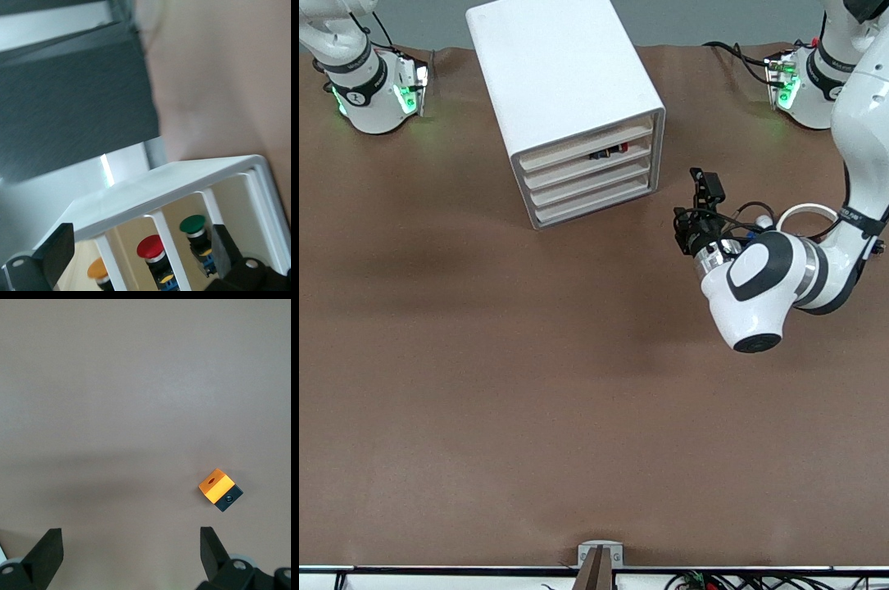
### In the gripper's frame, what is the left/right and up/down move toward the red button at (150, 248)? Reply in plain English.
Go 0.1 cm to the right and 7.4 cm down.

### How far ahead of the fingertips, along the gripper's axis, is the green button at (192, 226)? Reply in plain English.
15.6 cm or so.

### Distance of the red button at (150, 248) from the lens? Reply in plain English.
About 29.3 cm from the camera.

